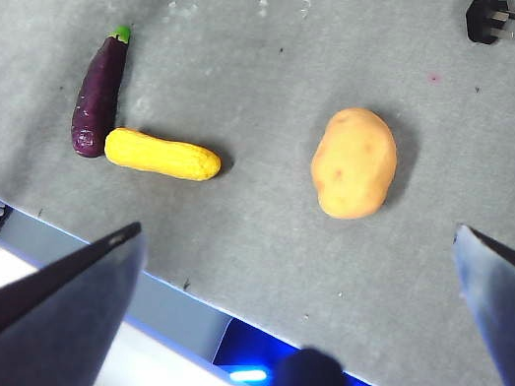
| the potato at column 353, row 162 horizontal side vs hand | right |
